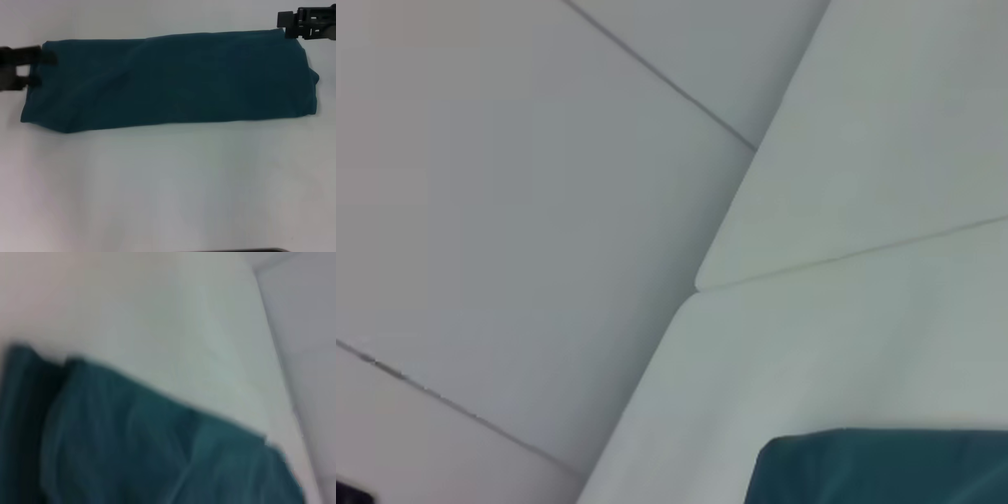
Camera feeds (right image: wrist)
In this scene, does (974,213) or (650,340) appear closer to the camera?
(974,213)

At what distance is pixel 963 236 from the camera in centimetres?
63.1

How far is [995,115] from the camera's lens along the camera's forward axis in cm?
68.5

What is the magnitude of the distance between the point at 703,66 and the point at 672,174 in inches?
4.92

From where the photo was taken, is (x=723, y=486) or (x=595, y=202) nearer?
(x=723, y=486)

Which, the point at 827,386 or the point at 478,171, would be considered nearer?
the point at 827,386

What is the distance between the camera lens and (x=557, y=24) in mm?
1016

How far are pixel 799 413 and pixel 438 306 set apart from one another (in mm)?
431

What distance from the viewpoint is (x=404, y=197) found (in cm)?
95.7

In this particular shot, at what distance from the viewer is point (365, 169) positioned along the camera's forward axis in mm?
942

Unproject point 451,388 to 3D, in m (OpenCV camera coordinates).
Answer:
(-0.212, 0.133, 0.978)

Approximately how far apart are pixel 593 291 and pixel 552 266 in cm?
5.1

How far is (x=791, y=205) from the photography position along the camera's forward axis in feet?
3.007

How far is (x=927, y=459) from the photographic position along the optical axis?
20.20 inches

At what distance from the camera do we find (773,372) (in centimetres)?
75.5

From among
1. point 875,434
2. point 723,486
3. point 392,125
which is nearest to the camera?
point 875,434

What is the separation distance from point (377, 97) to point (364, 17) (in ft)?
0.234

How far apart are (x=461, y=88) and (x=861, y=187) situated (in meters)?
0.406

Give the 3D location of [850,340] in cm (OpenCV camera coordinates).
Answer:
(12.3, 6.2, 67.8)

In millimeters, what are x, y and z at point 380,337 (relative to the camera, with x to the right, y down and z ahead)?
(-270, 81, 952)

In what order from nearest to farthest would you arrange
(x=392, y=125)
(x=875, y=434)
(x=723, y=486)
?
(x=875, y=434)
(x=723, y=486)
(x=392, y=125)

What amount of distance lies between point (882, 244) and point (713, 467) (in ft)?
0.699

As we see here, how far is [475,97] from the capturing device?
982 millimetres
